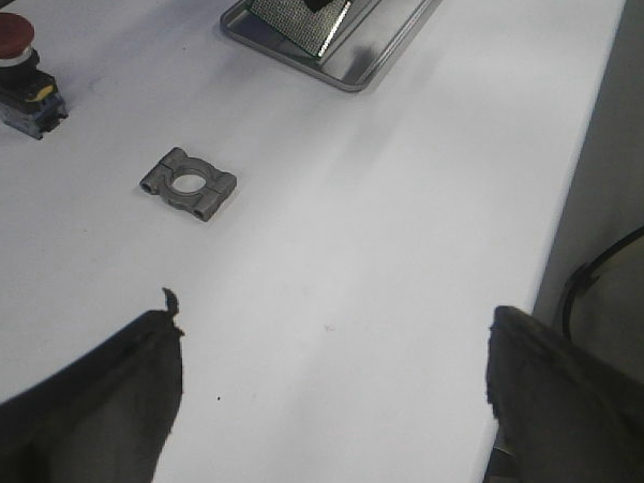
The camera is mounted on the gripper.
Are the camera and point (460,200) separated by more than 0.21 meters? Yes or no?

Yes

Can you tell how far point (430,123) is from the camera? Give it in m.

0.434 meters

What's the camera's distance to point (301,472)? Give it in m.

0.279 meters

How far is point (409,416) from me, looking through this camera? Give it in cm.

30.0 centimeters

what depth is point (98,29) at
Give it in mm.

445 millimeters

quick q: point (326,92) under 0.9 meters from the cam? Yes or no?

Yes

